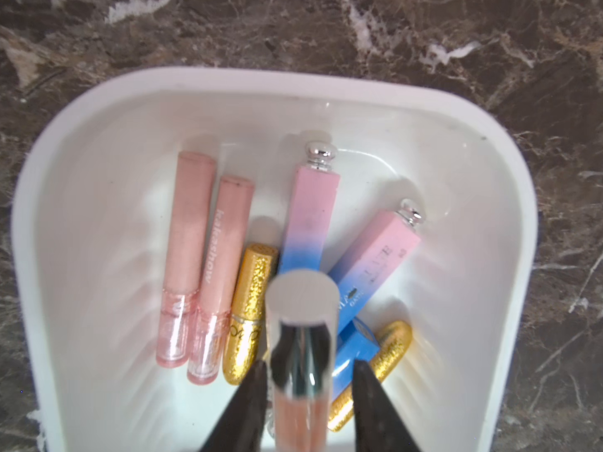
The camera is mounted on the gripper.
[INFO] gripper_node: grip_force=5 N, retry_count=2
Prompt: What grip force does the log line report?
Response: 5 N

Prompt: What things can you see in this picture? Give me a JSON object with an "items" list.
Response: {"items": ["white bin", "pink tubes", "gold tubes", "pink and blue tubes with silver tops", "blue cylindrical item", "clear-and-pink tube with a silver band", "dark gripper fingers", "dark marbled surface"]}

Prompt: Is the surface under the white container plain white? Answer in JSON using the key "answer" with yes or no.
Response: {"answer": "no"}

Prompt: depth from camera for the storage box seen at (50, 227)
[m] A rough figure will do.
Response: Measured from the camera, the storage box seen at (50, 227) is 0.08 m away.

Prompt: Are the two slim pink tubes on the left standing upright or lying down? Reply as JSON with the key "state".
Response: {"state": "lying down"}

